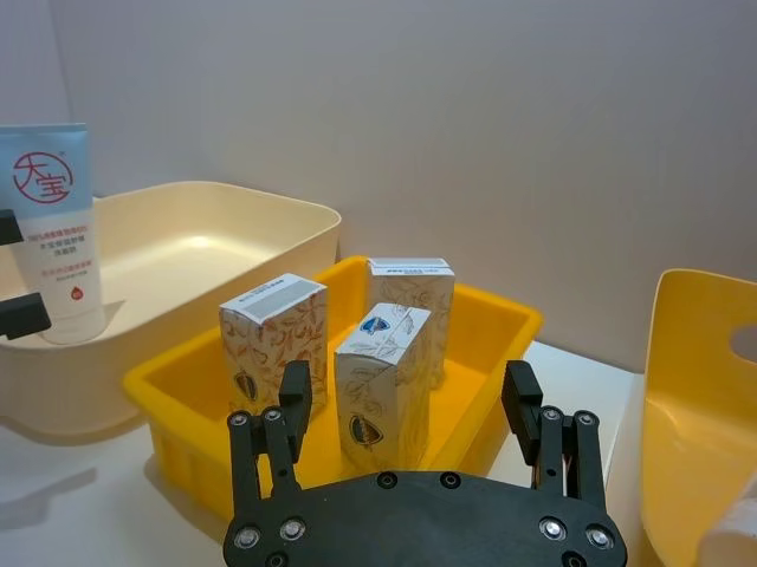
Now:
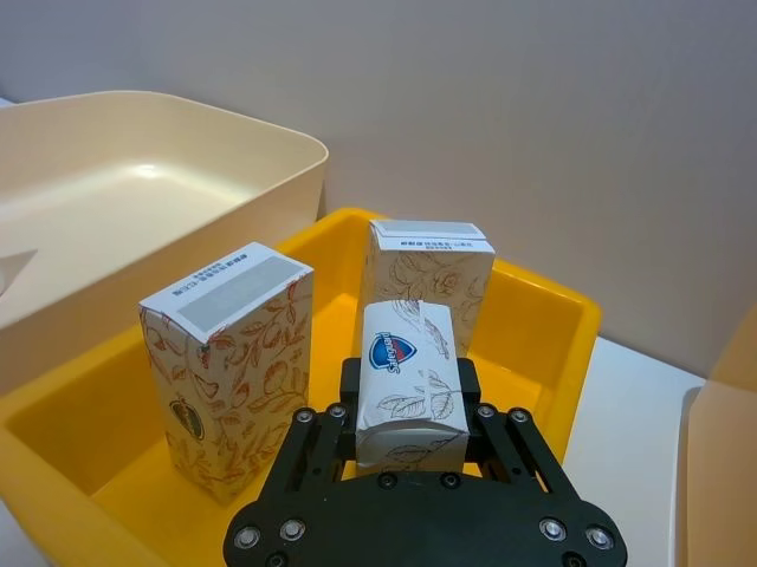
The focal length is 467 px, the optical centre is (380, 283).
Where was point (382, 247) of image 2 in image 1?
[374, 274]
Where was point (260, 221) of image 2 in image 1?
[290, 269]
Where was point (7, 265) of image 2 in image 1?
[108, 309]
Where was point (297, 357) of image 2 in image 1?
[318, 350]
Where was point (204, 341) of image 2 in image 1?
[259, 323]
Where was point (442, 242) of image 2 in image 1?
[416, 269]
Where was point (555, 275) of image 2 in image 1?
[523, 303]
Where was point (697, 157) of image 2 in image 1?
[609, 204]
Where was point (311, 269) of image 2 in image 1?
[325, 287]
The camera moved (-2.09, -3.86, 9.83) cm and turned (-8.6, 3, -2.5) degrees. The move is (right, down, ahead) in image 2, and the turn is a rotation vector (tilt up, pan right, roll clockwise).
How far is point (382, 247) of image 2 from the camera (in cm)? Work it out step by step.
In image 1: (374, 274)
Lens distortion: small
With the camera's turn undone = (374, 274) rotated by (8.6, -3, 2.5) degrees = (351, 202)
Disparity in y = 202 - 247 = -45 px
Pixels from centre = 202 - 283 = -81 px
Depth = (focal length * move down - pixels from centre * move ahead) / disparity = (467 * (-3.86) - (-81) * 9.83) / (-45) = (-1802.62 - (-796.23)) / (-45) = -1006.39 / (-45) = 22.4 cm
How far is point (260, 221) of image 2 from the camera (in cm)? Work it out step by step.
In image 1: (290, 269)
Lens distortion: small
With the camera's turn undone = (290, 269) rotated by (8.6, -3, 2.5) degrees = (265, 193)
Disparity in y = 193 - 221 = -28 px
Pixels from centre = 193 - 283 = -90 px
Depth = (focal length * move down - pixels from centre * move ahead) / disparity = (467 * (-3.86) - (-90) * 9.83) / (-28) = (-1802.62 - (-884.7)) / (-28) = -917.92 / (-28) = 32.8 cm
